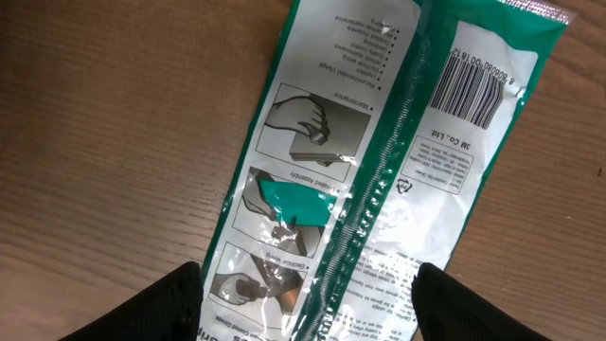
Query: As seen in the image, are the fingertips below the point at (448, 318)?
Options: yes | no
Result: no
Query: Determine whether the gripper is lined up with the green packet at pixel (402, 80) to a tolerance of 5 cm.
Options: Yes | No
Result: No
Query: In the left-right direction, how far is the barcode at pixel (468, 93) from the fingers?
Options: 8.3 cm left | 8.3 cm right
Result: 8.3 cm right
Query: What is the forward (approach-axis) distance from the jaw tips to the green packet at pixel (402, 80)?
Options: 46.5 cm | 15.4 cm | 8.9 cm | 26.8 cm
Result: 8.9 cm
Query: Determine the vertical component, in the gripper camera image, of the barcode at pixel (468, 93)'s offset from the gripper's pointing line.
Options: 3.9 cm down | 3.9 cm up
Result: 3.9 cm up
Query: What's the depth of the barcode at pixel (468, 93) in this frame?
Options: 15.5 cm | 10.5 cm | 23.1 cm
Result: 15.5 cm
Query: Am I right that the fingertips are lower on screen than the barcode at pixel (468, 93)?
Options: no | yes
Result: yes
